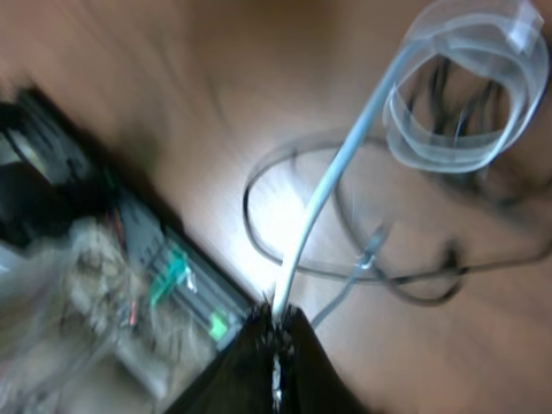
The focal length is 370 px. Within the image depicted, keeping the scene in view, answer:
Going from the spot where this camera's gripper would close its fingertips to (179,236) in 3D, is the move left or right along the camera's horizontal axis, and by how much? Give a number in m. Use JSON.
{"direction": "left", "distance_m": 0.117}

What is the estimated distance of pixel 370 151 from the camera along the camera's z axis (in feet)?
1.17

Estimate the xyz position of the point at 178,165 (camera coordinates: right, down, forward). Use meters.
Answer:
(-0.115, -0.050, 0.439)

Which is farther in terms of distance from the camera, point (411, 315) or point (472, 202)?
point (411, 315)

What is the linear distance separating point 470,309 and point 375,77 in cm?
23.5

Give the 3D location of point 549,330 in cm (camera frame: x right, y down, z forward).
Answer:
(24.3, 11.0, 33.4)

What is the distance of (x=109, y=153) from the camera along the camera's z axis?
1.556 feet

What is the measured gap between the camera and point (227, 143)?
1.347 feet

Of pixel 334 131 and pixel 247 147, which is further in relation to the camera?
pixel 247 147

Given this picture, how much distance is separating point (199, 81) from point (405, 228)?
0.873 ft

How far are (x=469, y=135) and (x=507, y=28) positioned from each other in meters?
0.09

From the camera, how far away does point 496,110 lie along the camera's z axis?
31.4 centimetres

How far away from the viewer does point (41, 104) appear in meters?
0.49

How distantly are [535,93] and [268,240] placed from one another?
278 mm

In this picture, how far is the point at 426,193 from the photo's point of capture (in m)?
0.35

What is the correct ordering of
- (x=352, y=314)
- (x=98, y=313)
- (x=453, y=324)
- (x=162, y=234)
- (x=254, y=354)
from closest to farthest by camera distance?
(x=254, y=354) < (x=453, y=324) < (x=352, y=314) < (x=162, y=234) < (x=98, y=313)

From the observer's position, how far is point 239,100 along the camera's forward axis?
15.56 inches

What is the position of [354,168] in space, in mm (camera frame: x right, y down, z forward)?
(77, -38, 366)

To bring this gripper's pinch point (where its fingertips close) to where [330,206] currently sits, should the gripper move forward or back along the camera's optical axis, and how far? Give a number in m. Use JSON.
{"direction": "forward", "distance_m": 0.288}

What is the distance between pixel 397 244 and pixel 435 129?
11.3cm

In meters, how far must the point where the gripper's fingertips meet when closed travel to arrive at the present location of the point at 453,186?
0.30

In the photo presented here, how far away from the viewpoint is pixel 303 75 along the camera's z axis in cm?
36.6

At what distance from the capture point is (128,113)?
45.1 centimetres

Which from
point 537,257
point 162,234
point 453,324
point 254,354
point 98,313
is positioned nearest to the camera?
point 254,354

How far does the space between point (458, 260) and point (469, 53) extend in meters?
0.18

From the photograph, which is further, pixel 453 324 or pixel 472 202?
pixel 453 324

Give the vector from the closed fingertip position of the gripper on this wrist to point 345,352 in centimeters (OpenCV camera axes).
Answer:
(7.8, 12.5, 31.5)
